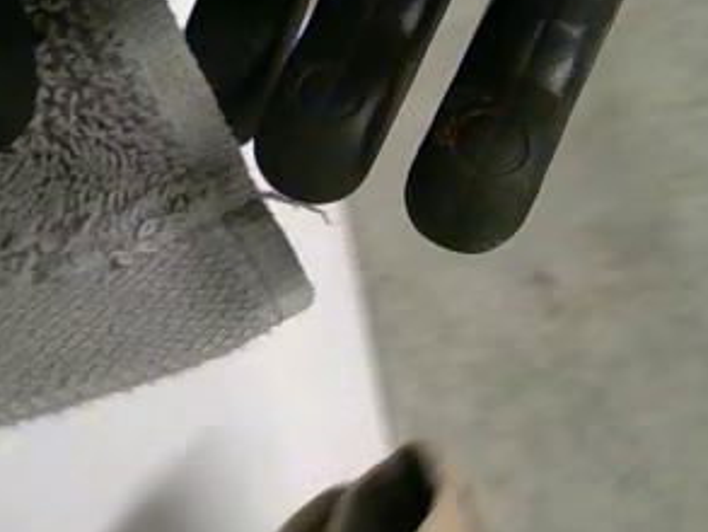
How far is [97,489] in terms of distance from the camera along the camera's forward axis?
27.5 cm

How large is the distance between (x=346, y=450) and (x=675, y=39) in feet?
0.932

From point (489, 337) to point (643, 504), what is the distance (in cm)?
12.8

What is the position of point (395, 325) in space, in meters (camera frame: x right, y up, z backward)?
(0.023, -0.036, -0.605)

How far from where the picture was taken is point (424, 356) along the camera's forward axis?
24.47 inches

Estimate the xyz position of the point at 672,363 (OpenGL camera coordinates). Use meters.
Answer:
(0.176, -0.054, -0.579)

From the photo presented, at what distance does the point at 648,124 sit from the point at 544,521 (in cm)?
24.6

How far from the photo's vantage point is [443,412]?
625 mm

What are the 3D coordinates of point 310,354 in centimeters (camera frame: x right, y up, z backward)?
(-2.2, -4.1, -45.4)

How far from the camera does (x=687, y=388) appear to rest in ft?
1.899

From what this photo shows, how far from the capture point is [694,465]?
586 mm

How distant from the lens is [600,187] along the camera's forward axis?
572 millimetres

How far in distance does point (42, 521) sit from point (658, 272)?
41.4 centimetres

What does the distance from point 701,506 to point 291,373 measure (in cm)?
28.7

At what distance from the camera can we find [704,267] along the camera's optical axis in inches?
22.22

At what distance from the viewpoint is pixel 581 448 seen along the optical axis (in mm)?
604

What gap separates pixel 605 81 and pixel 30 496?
16.54 inches

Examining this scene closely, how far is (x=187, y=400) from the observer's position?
33.5 centimetres
